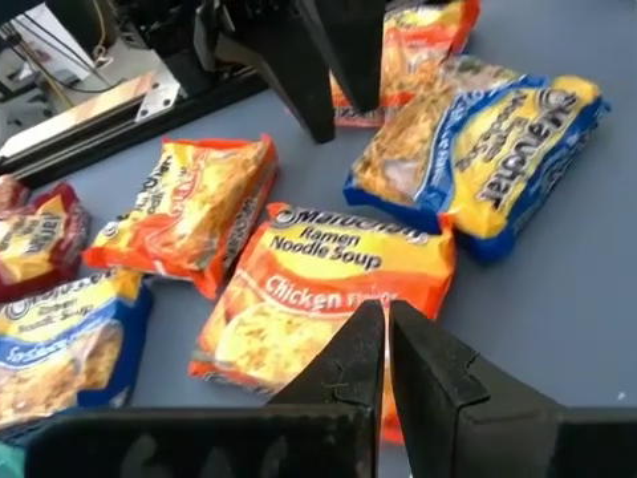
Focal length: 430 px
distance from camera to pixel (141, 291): 30.7 centimetres.
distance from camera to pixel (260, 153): 32.2 centimetres.
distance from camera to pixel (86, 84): 345.2 centimetres.
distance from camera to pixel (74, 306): 30.3 centimetres.
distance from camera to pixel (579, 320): 18.3 centimetres.
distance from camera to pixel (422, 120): 25.5 centimetres.
